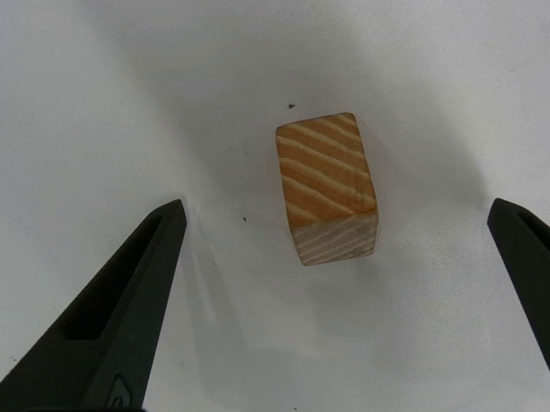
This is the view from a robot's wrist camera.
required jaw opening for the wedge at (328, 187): 25 mm
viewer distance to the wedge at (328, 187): 113 mm
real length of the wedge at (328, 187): 47 mm
